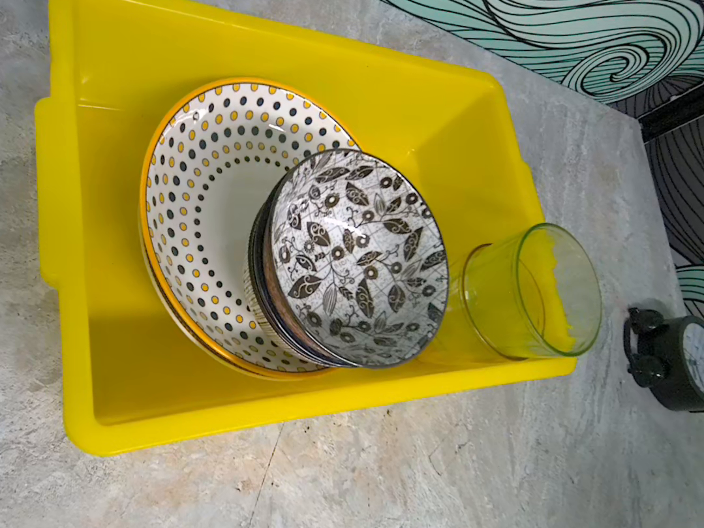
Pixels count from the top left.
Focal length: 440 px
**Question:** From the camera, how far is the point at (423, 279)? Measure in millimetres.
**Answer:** 287 mm

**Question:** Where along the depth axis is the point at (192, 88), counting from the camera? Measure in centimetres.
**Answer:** 31.4 cm

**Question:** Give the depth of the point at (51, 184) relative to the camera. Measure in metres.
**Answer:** 0.187 m

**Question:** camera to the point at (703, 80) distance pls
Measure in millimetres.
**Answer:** 823 mm

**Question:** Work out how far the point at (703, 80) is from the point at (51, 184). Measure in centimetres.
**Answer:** 93.1 cm

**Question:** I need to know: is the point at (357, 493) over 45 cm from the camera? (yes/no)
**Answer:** No

